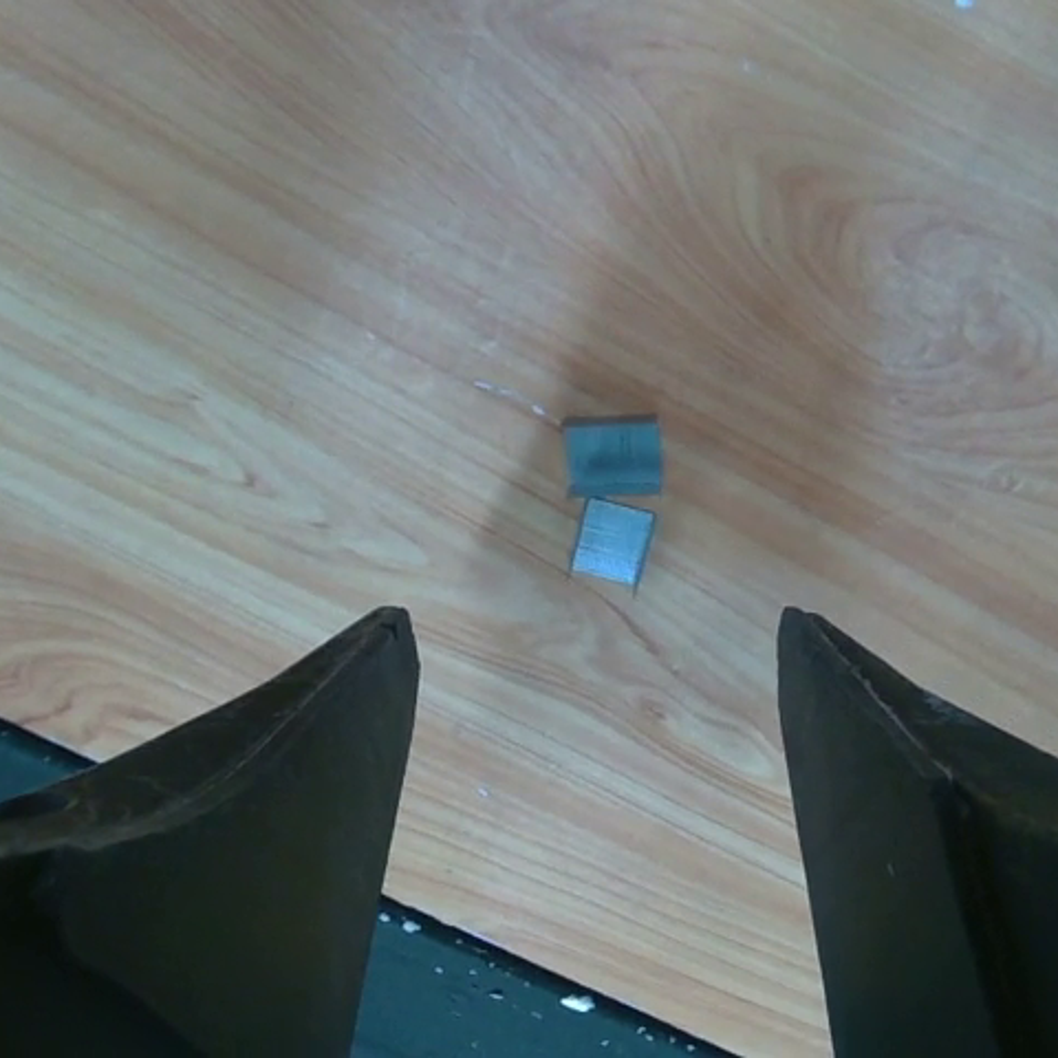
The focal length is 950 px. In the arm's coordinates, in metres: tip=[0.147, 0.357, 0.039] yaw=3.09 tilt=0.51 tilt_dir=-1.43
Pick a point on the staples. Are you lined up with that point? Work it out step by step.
Staples: at (613, 457)
Going straight down, the gripper lands at: (580, 572)
Offset right in the image ≈ 0.007 m
Offset up in the image ≈ 0.022 m
Image right, in the arm's axes = (cos(yaw), sin(yaw)) = (cos(3.09), sin(3.09)) = (-0.999, 0.052)
Image up, in the arm's axes = (-sin(yaw), cos(yaw)) = (-0.052, -0.999)
Move = offset right × image right + offset up × image up = 0.007 × (-0.999, 0.052) + 0.022 × (-0.052, -0.999) = (-0.008, -0.022) m
Goal = tip + move = (0.147, 0.357) + (-0.008, -0.022) = (0.139, 0.335) m
Distance to move = √((-0.008)² + (-0.022)²) = 0.023 m
Lined up (within 0.02 m)? 0.023 ≥ 0.02, so no
